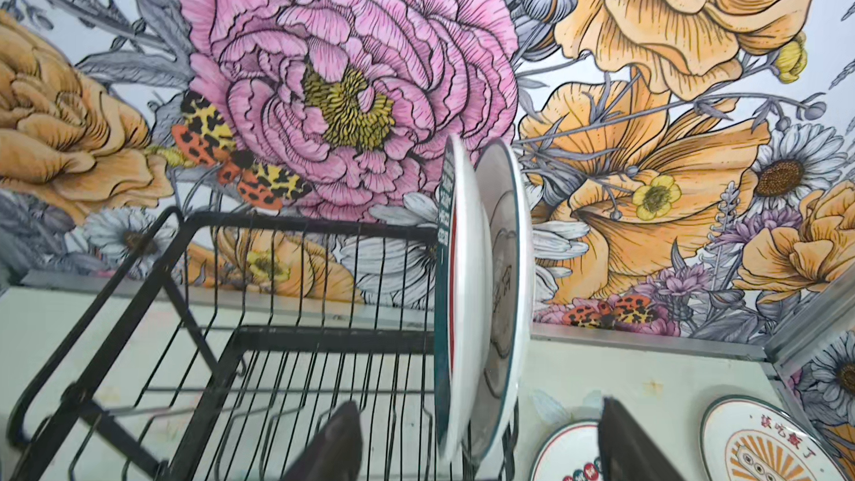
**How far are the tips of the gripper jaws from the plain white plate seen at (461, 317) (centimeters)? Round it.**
12 centimeters

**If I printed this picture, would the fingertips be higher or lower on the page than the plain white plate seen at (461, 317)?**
lower

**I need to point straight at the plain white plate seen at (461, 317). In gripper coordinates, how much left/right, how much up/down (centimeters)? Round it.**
left 1 centimeter; down 6 centimeters

